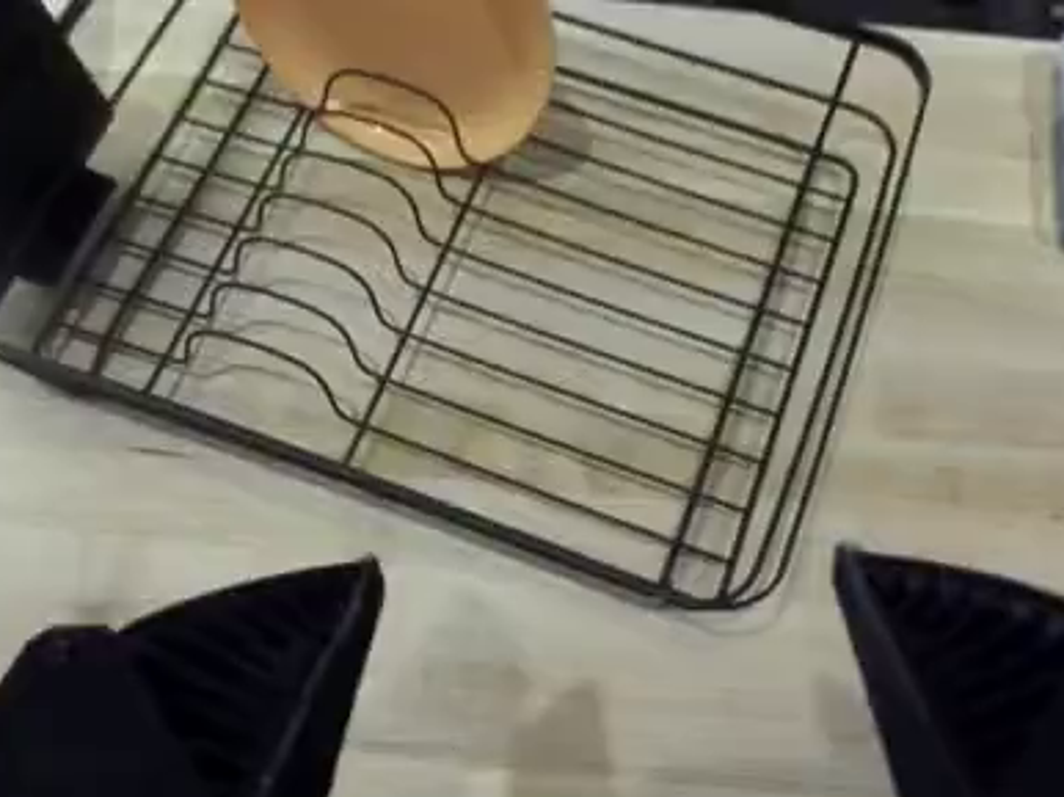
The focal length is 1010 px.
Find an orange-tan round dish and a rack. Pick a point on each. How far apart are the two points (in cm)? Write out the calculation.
Orange-tan round dish: at (420, 70), depth ≈ 53.2 cm
Rack: at (530, 340), depth ≈ 53.6 cm
Difference in the image plane ≈ 15.4 cm
Depth difference = 53.6 - 53.2 = 0.4 cm
Distance = sqrt(difference in the image plane^2 + depth difference^2) = sqrt(15.4^2 + 0.4^2) = 15.4 cm
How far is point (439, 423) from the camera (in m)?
0.519
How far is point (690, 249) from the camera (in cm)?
55.7
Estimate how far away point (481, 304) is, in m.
0.542
